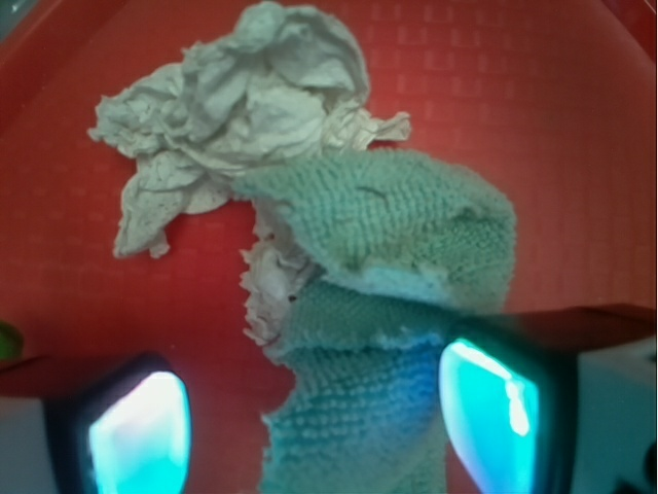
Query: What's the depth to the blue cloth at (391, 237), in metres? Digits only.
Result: 0.065
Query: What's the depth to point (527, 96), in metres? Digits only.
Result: 0.097
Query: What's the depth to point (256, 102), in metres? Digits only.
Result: 0.061
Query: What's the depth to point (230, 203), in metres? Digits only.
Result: 0.102
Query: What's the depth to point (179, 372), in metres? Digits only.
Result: 0.101
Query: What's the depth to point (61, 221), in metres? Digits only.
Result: 0.106
